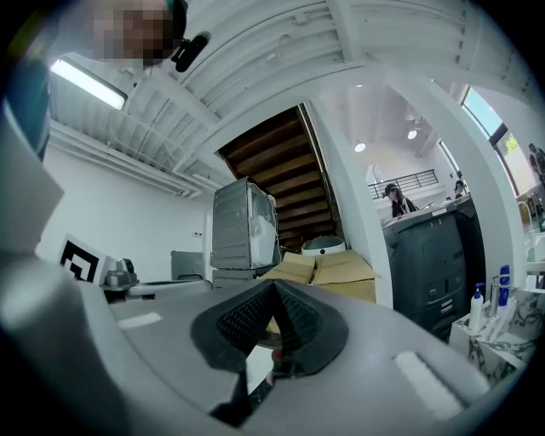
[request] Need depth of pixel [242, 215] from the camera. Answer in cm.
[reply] 108.2 cm
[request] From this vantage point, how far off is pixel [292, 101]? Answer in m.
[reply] 1.025 m
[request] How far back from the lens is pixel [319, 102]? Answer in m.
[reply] 0.936 m
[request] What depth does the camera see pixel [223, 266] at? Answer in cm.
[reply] 104.9 cm
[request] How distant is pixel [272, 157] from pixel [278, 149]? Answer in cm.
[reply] 13.0 cm
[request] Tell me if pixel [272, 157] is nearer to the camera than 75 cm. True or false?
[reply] False
